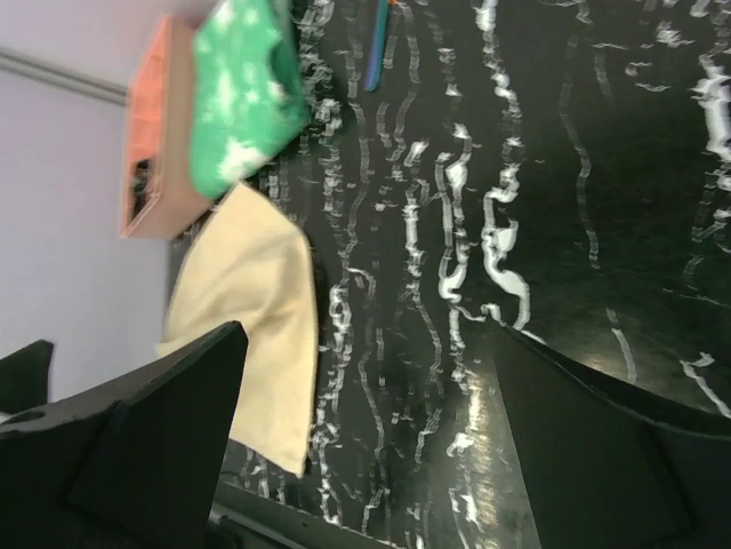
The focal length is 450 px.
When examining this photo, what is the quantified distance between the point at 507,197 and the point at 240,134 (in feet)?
1.147

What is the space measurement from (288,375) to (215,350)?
0.339m

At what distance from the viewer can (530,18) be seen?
27.0 cm

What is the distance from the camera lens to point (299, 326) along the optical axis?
431 mm

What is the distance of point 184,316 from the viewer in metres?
0.544

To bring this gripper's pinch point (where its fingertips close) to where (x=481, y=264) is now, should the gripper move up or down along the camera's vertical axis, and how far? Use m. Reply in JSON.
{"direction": "up", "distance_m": 0.029}

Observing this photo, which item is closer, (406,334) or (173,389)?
(173,389)

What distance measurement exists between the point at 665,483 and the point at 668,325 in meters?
0.165

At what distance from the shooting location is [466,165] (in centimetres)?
29.9

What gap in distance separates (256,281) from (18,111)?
2.136ft

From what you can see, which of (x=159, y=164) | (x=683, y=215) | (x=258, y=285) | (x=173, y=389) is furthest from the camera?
(x=159, y=164)

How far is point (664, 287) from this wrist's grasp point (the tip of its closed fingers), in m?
0.147

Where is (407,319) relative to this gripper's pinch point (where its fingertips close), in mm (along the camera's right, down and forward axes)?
(29, 10, 181)

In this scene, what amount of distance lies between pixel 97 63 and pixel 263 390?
707mm

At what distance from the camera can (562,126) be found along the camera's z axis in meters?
0.248

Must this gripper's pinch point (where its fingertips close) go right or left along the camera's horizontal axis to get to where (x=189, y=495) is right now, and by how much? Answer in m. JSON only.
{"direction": "left", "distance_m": 0.042}

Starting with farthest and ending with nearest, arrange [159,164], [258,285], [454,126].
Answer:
1. [159,164]
2. [258,285]
3. [454,126]

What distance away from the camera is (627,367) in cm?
21.1

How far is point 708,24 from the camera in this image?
198mm

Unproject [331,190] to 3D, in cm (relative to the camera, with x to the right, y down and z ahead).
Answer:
(-3.6, -8.4, 42.3)

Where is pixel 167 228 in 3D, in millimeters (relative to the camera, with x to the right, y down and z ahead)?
(-333, -84, 732)

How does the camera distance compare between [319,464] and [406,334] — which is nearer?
[406,334]

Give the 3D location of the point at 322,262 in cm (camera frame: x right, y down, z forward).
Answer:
(-4.5, -1.6, 42.5)

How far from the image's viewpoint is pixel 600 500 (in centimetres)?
8.1

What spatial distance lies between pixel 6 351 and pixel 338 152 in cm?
65.9

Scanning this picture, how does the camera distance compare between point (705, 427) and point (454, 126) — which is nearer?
point (705, 427)

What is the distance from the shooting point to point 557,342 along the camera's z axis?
0.785ft
